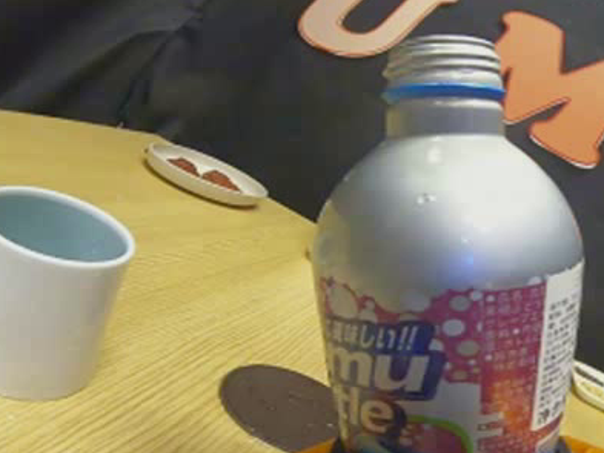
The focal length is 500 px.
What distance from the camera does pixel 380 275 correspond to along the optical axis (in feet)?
0.324

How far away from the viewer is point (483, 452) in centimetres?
9.9

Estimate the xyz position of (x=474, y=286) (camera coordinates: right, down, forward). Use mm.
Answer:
(33, 13, 91)

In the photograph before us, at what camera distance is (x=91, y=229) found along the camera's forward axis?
25.4 centimetres

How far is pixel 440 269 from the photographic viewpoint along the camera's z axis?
3.65 inches

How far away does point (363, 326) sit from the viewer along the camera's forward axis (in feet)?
0.341

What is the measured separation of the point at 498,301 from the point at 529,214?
0.073 feet

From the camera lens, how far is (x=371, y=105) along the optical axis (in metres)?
0.905

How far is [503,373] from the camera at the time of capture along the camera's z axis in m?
0.095

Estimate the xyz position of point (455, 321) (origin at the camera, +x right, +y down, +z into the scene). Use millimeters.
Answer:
(30, 22, 93)

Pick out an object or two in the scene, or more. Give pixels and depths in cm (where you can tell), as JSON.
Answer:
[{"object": "small oval dish", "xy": [203, 171]}, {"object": "white cup", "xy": [33, 294]}, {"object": "wooden table", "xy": [149, 435]}, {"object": "silver bottle", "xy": [448, 312], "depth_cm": 9.3}, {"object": "dark round coaster", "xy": [277, 406]}]

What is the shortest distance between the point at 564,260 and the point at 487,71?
0.176 ft

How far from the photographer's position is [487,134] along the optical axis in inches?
4.15

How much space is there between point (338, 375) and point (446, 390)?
0.029 meters
